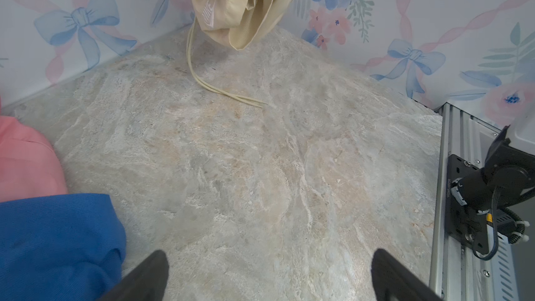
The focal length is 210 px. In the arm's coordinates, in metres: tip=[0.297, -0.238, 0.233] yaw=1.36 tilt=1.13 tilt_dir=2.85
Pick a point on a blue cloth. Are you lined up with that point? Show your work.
Blue cloth: pixel (39, 240)
Where the gripper would land, going straight down: (241, 294)
Gap right in the picture ≈ -0.211 m
Gap up in the picture ≈ 0.039 m
Picture right, in the arm's axes = (cos(yaw), sin(yaw)) = (cos(1.36), sin(1.36)) = (0.209, 0.978)
Picture up, in the arm's axes = (-sin(yaw), cos(yaw)) = (-0.978, 0.209)
Move = gap right * picture right + gap up * picture up = -0.211 * (0.209, 0.978) + 0.039 * (-0.978, 0.209) = (-0.082, -0.198) m
New position = tip + move = (0.297, -0.238) + (-0.082, -0.198) = (0.215, -0.436) m
Distance to move = sqrt((-0.082)^2 + (-0.198)^2) = 0.214 m
Lined up (within 0.02 m)? 0.214 >= 0.02, so no
